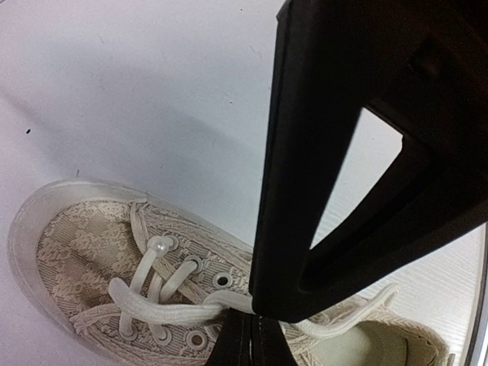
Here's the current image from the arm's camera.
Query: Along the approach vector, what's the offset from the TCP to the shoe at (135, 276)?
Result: about 0.013 m
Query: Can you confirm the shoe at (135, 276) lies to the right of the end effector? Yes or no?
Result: no
